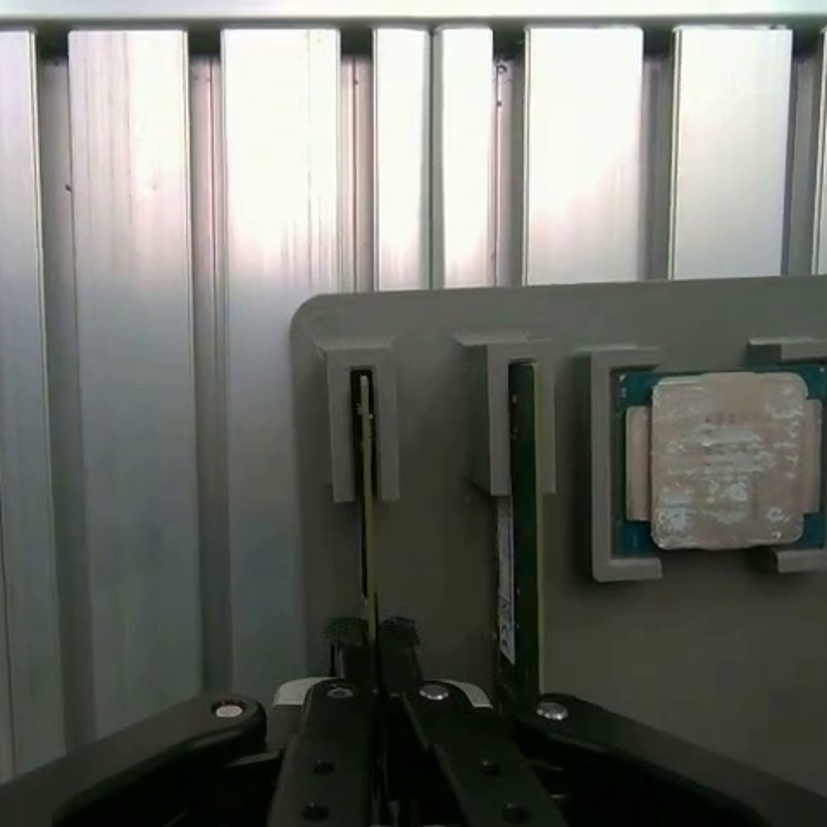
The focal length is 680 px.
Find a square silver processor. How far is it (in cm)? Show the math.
Position in the image: (734, 438)
Edge pixels: (733, 373), (733, 548)
Apparent span = 548 - 373 = 175 px
Physical span ≈ 4.2 cm
Depth = focal length × physical span / apparent span = 680 × 4.2 / 175 = 16.3 cm
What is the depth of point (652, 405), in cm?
15.9
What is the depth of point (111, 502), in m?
0.181
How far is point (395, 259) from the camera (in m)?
0.177
